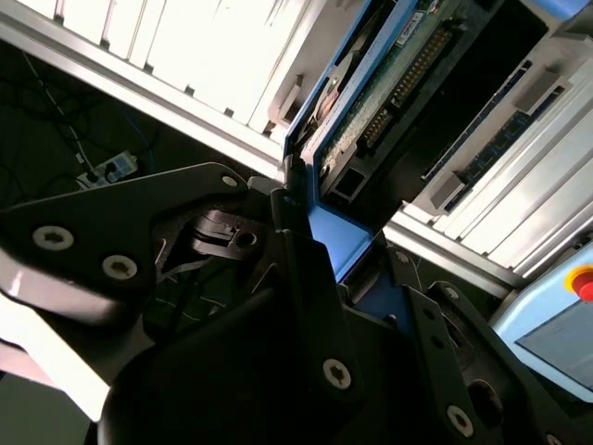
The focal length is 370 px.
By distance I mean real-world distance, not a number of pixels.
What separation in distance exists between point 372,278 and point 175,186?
2.81 inches

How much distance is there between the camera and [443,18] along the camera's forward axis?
4.24 inches

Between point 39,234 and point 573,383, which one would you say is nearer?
point 39,234

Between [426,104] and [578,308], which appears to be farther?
[578,308]

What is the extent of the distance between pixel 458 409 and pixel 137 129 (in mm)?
1306

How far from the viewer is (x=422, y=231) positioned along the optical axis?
0.400 metres

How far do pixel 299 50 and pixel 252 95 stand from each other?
0.058 m

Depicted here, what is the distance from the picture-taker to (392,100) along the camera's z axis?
0.118m

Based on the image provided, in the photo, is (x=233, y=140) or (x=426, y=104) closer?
(x=426, y=104)

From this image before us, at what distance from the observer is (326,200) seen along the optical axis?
134mm

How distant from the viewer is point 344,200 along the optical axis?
132 millimetres

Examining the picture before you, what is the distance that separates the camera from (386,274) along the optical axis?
0.385 feet

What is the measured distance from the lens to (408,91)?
4.52 inches

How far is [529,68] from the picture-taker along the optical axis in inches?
11.83

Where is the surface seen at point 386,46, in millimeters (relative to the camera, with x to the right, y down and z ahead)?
(35, -66, 139)

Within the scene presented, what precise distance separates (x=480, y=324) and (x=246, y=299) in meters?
0.072

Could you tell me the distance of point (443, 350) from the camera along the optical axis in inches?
3.38

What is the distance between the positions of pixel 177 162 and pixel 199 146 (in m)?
0.103

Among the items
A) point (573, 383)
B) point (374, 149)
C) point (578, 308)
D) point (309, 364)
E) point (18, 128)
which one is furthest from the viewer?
point (18, 128)

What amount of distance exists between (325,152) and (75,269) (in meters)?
0.114

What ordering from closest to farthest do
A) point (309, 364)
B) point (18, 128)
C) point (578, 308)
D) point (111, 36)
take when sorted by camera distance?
1. point (309, 364)
2. point (111, 36)
3. point (578, 308)
4. point (18, 128)

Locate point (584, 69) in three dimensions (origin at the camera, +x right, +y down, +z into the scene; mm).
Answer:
(247, -129, 310)

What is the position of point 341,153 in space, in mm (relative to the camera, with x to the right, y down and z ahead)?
(17, -25, 138)
